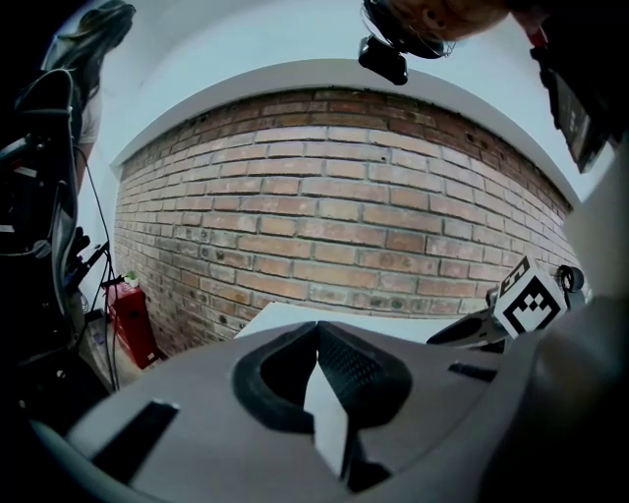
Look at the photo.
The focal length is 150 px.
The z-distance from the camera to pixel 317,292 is 0.399m.
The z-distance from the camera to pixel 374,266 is 0.373m.
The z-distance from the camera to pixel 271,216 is 0.406m.
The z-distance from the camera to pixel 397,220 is 0.356m.
